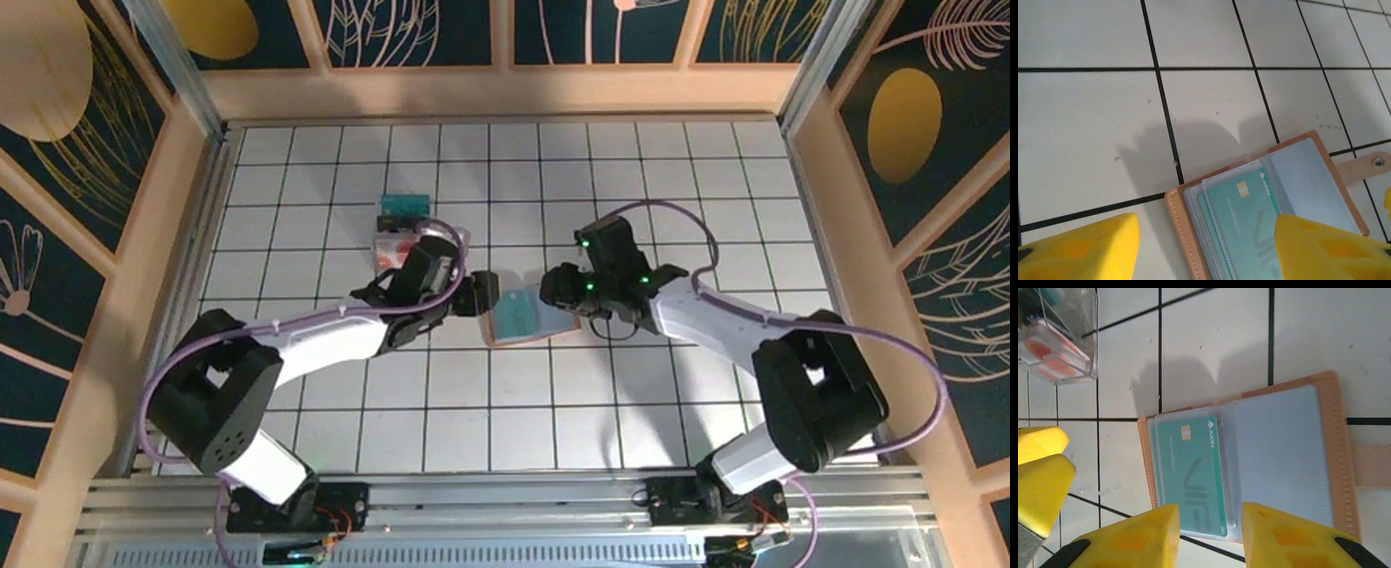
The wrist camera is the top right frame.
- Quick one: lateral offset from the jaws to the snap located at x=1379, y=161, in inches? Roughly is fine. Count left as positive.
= -6
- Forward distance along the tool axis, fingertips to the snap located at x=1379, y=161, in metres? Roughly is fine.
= 0.12
